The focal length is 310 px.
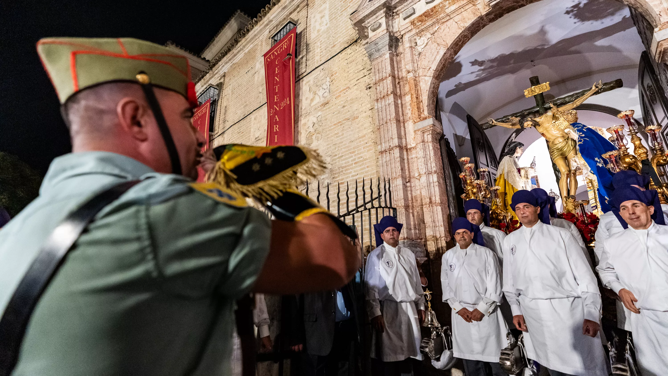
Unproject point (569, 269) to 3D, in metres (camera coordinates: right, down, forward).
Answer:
(2.23, 0.77, 2.95)

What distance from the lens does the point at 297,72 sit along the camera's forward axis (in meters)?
8.83

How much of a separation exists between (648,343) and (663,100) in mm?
5580

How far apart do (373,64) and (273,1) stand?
5866 mm

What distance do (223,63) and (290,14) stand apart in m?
4.14

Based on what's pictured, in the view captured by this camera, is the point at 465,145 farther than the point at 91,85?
Yes

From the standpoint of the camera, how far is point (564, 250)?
3023mm

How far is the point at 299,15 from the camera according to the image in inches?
373

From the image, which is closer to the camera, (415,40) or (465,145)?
(415,40)

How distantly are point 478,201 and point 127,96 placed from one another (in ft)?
15.1

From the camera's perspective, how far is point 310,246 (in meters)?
0.68

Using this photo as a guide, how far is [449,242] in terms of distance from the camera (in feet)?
15.4

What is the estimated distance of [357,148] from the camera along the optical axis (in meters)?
6.54

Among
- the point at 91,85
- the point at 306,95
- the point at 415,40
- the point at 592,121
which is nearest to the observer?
the point at 91,85

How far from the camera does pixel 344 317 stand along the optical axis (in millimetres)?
3768

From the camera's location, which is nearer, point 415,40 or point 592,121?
point 415,40

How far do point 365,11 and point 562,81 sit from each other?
6.83 meters

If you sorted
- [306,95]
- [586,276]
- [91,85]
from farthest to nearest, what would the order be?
[306,95]
[586,276]
[91,85]

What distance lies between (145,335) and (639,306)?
3.68 metres

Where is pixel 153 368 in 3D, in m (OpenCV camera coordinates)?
(-0.32, 0.32, 0.56)

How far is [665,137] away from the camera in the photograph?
676 cm

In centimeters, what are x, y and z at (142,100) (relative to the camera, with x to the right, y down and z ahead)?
(-46, -21, 75)

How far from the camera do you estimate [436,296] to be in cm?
449
